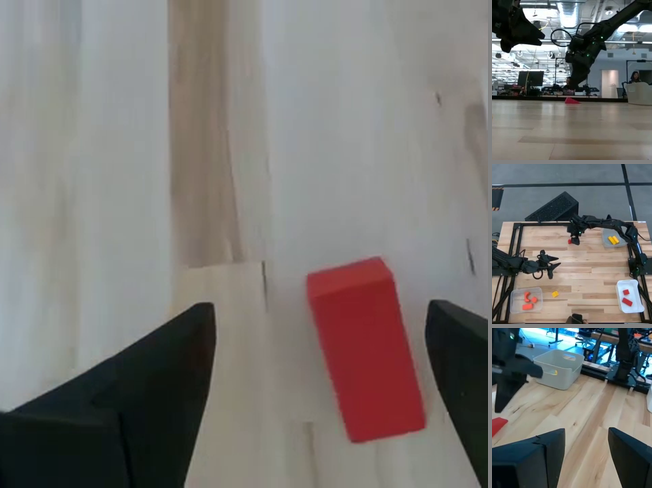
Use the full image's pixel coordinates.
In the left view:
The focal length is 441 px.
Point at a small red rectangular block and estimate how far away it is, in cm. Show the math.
Location: (366, 348)
Opposite edges: (324, 360), (407, 341)
Size in the image = sqrt((407 - 324)**2 + (360 - 341)**2) = 85 px
Physical size ~ 2.8 cm
Distance = focal length * physical size / size in the image = 441 * 2.8 / 85 = 14.5 cm
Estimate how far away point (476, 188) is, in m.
0.162
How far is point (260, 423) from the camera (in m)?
0.162
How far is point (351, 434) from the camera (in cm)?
15.0
